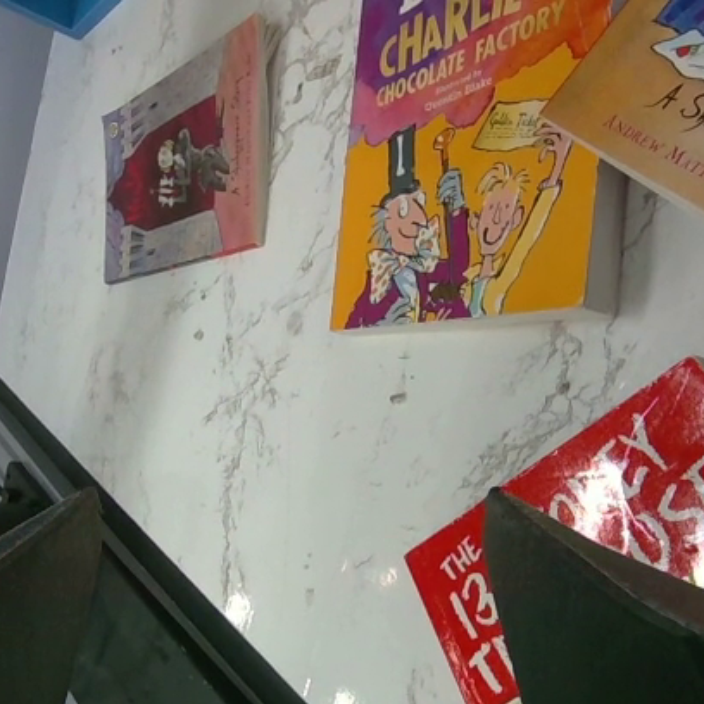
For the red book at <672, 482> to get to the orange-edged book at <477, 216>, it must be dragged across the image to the left.
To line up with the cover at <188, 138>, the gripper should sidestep left.
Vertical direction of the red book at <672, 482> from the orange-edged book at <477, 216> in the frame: down
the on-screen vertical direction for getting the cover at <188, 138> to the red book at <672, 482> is down
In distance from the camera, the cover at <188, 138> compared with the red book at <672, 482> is farther.
